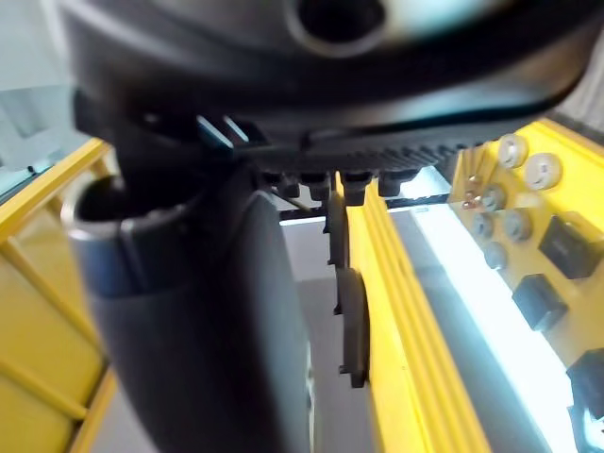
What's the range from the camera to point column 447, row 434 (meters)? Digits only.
0.175

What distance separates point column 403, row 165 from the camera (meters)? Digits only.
0.081

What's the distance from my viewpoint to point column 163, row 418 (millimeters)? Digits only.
65

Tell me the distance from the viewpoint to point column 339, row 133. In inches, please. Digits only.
2.5

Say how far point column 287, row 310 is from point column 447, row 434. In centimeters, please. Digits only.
15.9

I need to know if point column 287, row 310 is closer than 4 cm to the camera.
Nope.

